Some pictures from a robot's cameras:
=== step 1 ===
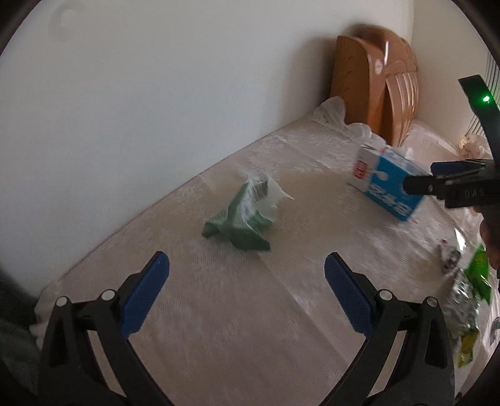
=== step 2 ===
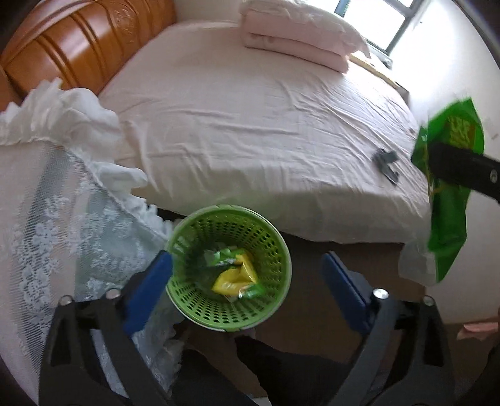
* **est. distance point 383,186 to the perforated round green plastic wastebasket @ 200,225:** 61.0 cm.
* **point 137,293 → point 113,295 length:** 1.3 cm.
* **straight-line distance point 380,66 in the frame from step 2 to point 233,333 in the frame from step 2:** 242.3 cm.
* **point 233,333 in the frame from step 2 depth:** 76.0 cm.
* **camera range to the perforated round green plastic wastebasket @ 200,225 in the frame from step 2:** 44.6 cm.
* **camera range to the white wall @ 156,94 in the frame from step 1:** 17.4 cm.
